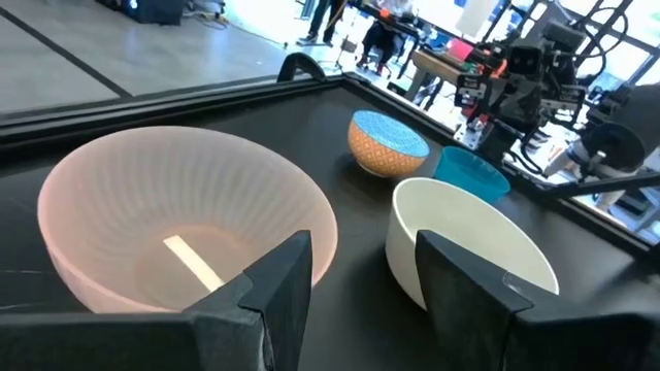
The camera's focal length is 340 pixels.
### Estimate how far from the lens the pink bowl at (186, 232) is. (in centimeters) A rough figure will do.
27 cm

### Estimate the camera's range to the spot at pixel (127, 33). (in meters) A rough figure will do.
2.33 m

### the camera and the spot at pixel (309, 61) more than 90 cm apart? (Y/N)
N

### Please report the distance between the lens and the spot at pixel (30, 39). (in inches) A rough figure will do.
71 in

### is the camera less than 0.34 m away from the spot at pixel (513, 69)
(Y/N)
N

